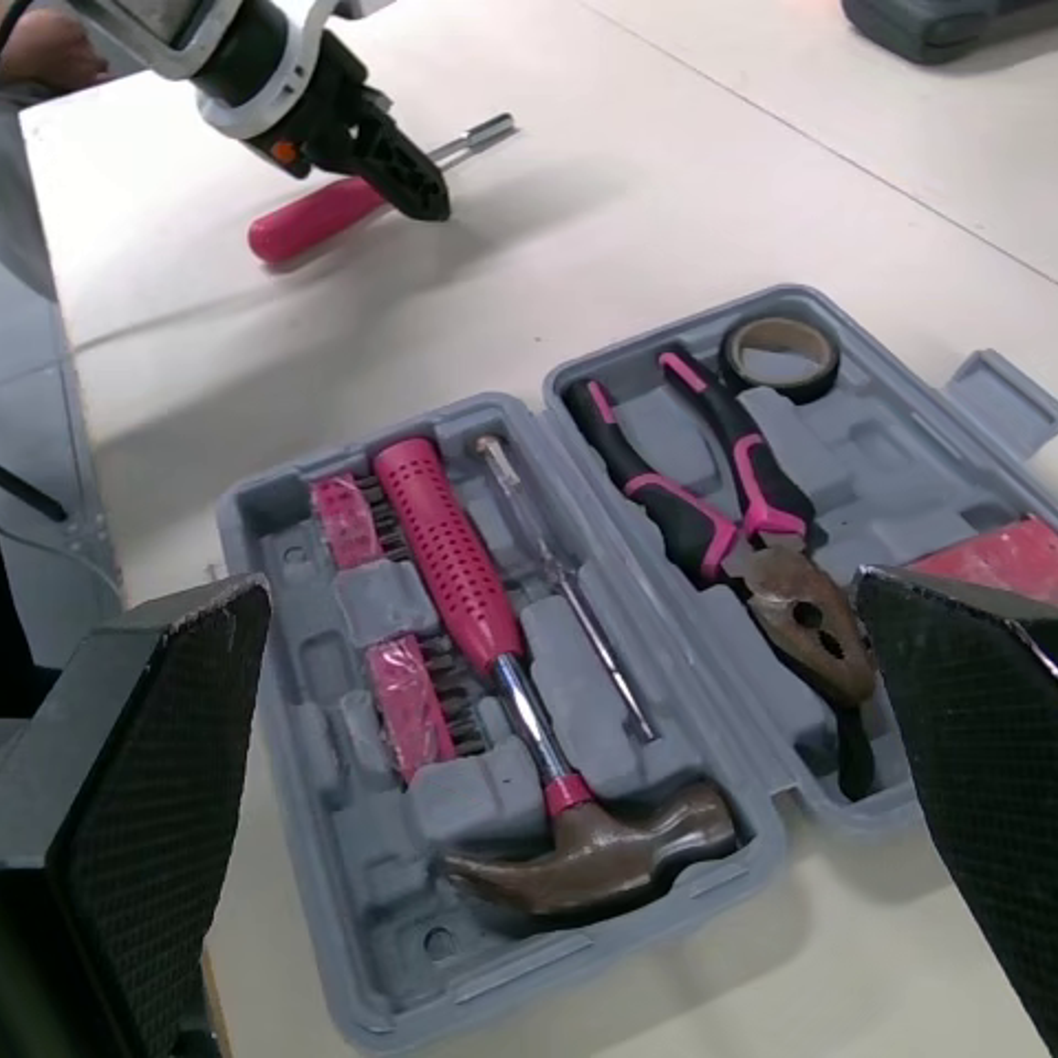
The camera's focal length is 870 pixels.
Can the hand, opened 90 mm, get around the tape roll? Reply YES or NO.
YES.
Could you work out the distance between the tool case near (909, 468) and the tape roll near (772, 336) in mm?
83
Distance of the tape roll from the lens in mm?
343
